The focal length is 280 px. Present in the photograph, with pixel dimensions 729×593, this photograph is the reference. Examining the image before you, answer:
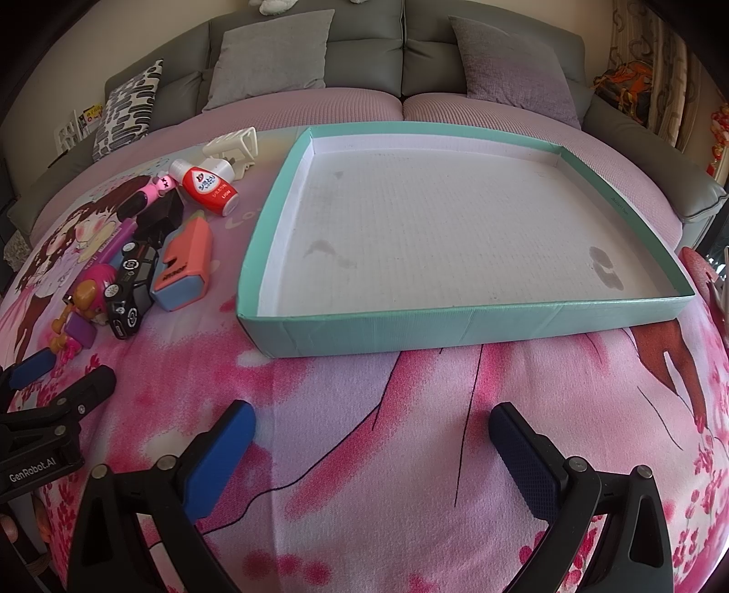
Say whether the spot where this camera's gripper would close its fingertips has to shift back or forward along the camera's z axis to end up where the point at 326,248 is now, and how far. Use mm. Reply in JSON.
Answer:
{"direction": "forward", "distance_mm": 26}

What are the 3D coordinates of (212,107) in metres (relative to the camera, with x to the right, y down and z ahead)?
(-0.489, -0.669, 0.576)

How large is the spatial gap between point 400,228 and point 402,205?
0.090ft

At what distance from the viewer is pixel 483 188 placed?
19.5cm

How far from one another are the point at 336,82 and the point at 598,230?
876 millimetres

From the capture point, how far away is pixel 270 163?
24.1 centimetres

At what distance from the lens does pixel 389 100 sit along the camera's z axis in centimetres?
58.1

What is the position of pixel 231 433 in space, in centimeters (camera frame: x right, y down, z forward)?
(-4.8, 3.9, 8.3)

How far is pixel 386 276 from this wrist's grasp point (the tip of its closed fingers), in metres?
0.061

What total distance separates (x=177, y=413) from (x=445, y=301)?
13.7 cm

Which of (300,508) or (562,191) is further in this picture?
(562,191)

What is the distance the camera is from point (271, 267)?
5.36 inches

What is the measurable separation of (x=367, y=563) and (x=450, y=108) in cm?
65.1

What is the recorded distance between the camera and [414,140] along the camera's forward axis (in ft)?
0.770

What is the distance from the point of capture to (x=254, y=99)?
1.780ft

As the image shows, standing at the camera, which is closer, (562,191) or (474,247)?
(474,247)

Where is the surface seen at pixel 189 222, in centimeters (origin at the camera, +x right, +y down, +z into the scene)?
(-12.8, -7.1, 16.0)

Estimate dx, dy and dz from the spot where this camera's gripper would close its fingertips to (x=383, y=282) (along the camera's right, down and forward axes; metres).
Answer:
(0.006, -0.056, 0.010)

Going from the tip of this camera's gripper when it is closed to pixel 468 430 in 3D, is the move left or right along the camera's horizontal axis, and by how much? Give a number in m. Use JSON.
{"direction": "right", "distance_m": 0.038}

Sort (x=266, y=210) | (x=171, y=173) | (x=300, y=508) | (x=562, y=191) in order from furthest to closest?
1. (x=562, y=191)
2. (x=171, y=173)
3. (x=266, y=210)
4. (x=300, y=508)

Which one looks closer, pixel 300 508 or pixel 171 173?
pixel 300 508

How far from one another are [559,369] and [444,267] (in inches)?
3.14

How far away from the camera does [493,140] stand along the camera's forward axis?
230 millimetres

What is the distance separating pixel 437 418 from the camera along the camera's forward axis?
0.337ft

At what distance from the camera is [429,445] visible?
0.317ft

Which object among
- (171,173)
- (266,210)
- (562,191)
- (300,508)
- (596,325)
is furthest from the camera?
(562,191)

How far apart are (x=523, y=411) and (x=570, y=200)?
21.8 centimetres
